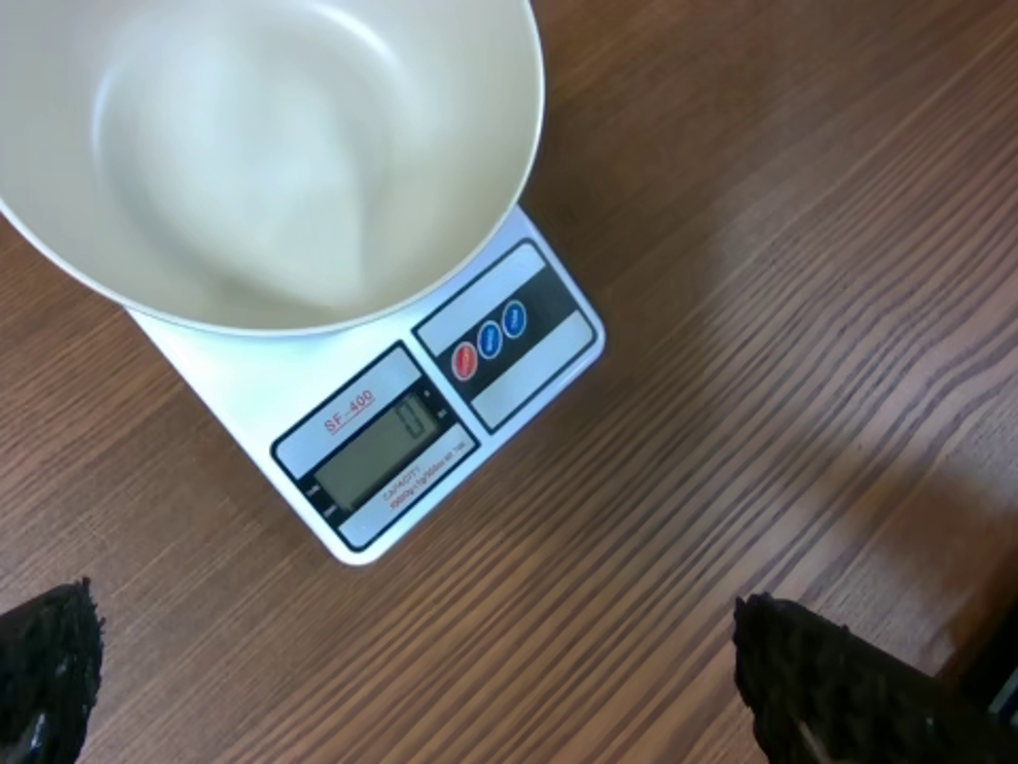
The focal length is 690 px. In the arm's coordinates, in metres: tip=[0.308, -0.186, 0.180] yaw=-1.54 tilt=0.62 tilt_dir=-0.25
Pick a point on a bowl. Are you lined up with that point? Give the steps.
Bowl: at (238, 158)
Where the gripper would land if lowered vertically: (342, 532)
Error right in the image ≈ -0.044 m
Error up in the image ≈ 0.136 m
Image right, in the arm's axes = (cos(yaw), sin(yaw)) = (cos(-1.54), sin(-1.54)) = (0.031, -1.000)
Image up, in the arm's axes = (-sin(yaw), cos(yaw)) = (1.000, 0.031)
Move = error right × image right + error up × image up = -0.044 × (0.031, -1.000) + 0.136 × (1.000, 0.031) = (0.135, 0.048) m
Target = tip + move = (0.308, -0.186) + (0.135, 0.048) = (0.443, -0.138) m
Distance to move = √(0.135² + 0.048²) = 0.143 m
Lined up (within 0.02 m)? 0.143 ≥ 0.02, so no
